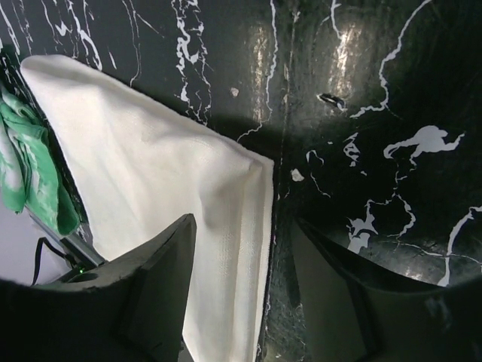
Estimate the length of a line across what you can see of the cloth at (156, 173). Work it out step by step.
Actual size ≈ 23.8 cm
Edge pixels: (53, 56), (264, 296)
Size in pixels = √((264 − 53)² + (296 − 56)²) = 320 px
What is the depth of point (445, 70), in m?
0.085
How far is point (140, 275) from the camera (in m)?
0.076
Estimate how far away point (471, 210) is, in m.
0.098
